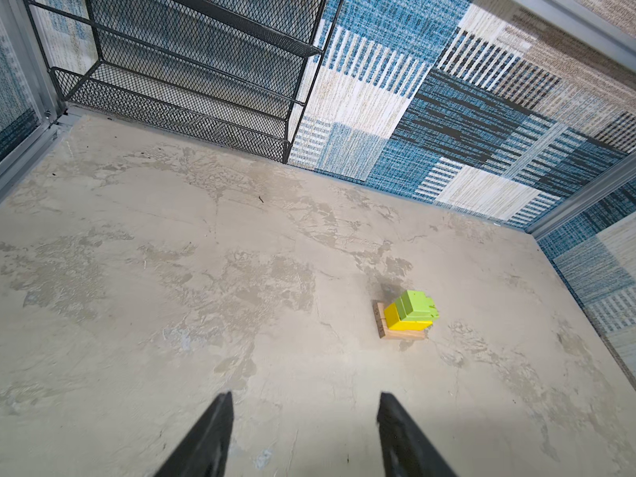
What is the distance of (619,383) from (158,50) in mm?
1022

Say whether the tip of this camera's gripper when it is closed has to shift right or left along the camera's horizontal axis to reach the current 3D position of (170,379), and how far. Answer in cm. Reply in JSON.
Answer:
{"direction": "left", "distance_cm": 15.7}

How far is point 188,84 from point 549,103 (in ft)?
2.29

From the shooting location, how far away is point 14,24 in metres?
0.36

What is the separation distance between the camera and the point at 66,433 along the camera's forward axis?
0.24m

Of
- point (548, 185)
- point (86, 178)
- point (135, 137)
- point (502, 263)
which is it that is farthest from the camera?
point (548, 185)

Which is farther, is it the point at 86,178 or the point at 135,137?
the point at 135,137

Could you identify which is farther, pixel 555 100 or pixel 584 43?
pixel 555 100

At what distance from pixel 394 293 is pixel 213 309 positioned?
0.30m

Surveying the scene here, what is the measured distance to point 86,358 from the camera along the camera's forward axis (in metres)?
0.27

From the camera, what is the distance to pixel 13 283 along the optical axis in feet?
0.92

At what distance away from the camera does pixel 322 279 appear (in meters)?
0.44

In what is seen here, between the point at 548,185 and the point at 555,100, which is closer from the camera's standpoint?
the point at 555,100

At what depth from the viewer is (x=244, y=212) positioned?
456mm

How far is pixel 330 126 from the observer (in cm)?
55.2

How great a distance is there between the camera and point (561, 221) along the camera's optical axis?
771mm

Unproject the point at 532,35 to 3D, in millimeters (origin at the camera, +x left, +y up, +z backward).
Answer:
(-357, 317, -454)

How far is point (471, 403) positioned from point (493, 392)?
55 mm

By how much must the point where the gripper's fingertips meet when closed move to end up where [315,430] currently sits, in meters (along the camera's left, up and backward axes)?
(-0.002, -0.160, -0.221)

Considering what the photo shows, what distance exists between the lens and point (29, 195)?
13.35 inches

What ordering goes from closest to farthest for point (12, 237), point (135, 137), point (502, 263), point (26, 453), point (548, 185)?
point (26, 453) → point (12, 237) → point (135, 137) → point (502, 263) → point (548, 185)

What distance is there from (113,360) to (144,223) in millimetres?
177

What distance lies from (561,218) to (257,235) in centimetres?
84.2

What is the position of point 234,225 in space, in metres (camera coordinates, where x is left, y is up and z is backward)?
(0.139, 0.020, -0.434)

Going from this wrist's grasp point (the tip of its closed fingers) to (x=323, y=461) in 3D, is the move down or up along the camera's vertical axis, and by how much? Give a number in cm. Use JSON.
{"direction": "down", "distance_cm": 18.2}

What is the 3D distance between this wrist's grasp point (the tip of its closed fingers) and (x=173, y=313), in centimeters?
29.3

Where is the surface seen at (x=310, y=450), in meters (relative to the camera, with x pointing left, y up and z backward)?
(0.010, -0.220, -0.303)
